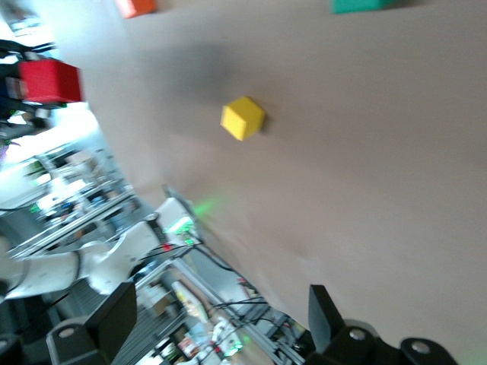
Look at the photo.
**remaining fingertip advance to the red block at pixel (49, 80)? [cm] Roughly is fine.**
22 cm

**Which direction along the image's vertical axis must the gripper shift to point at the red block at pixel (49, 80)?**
up

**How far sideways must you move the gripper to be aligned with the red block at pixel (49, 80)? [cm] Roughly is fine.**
23 cm to the left

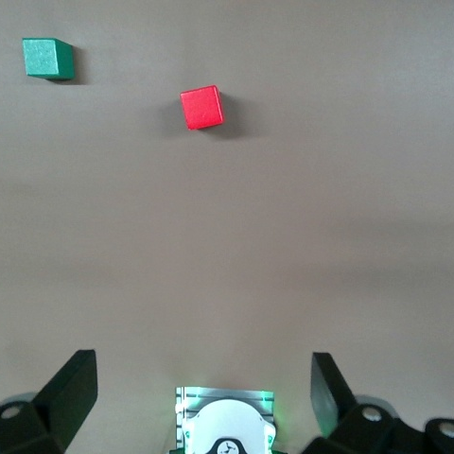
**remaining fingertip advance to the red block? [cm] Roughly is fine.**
37 cm

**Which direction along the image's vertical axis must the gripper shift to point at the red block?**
up

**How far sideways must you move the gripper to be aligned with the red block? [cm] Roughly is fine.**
3 cm to the left

